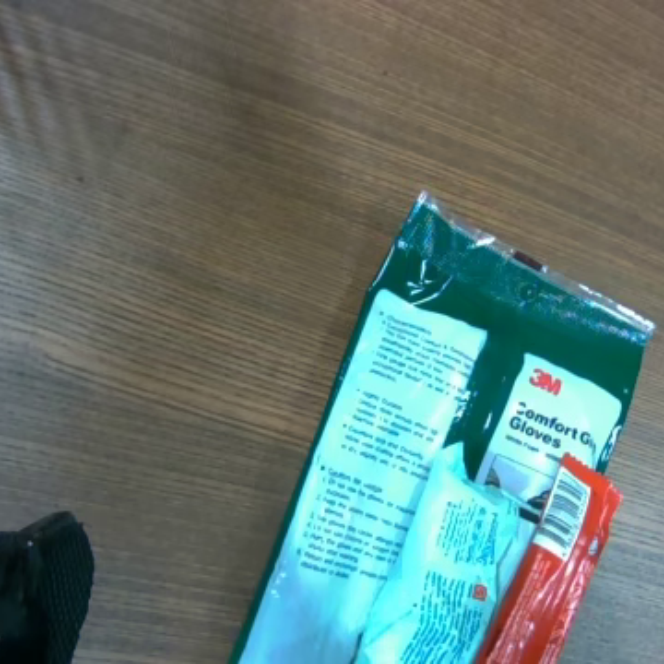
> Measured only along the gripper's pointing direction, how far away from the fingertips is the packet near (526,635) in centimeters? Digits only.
7.4
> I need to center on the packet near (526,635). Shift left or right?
right
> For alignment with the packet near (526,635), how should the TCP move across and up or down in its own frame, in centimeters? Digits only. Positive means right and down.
(4.5, 11.9)
